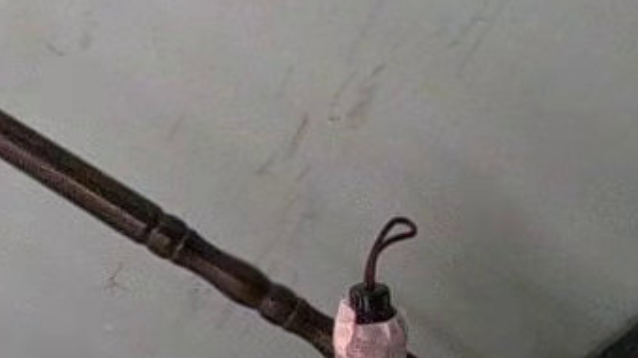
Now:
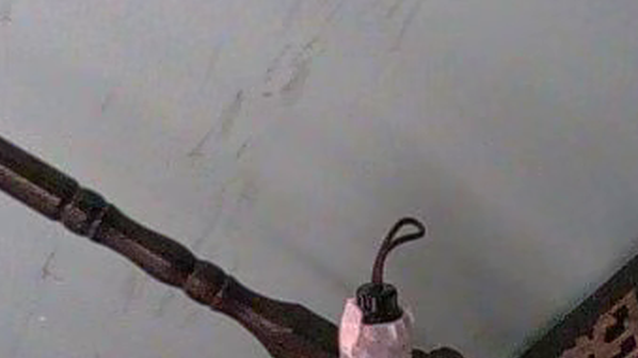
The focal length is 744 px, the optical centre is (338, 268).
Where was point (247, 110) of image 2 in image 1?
[313, 133]
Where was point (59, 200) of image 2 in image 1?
[145, 225]
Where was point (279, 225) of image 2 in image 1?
[339, 243]
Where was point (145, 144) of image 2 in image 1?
[214, 164]
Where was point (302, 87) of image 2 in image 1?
[366, 112]
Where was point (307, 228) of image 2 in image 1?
[367, 247]
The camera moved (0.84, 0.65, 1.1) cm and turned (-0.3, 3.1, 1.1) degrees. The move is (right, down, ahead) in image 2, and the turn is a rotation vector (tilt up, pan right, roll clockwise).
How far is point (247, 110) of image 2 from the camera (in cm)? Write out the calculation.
Same point in image 1: (313, 133)
Lens distortion: small
With the camera's turn undone = (313, 133) rotated by (0.3, -3.1, -1.1) degrees = (270, 129)
Parallax in x = 270 - 247 = 23 px
Pixels from centre = 270 - 338 = -68 px
Depth = (focal length · move right - pixels from centre · move ahead) / parallax = (744 · 0.84 - (-68) · 1.1) / 23 = (624.96 - (-74.8)) / 23 = 699.76 / 23 = 30.4 cm
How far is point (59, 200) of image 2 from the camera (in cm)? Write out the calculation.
Same point in image 1: (145, 225)
Lens distortion: small
With the camera's turn undone = (145, 225) rotated by (0.3, -3.1, -1.1) degrees = (100, 225)
Parallax in x = 100 - 59 = 41 px
Pixels from centre = 100 - 338 = -238 px
Depth = (focal length · move right - pixels from centre · move ahead) / parallax = (744 · 0.84 - (-238) · 1.1) / 41 = (624.96 - (-261.8)) / 41 = 886.76 / 41 = 21.6 cm
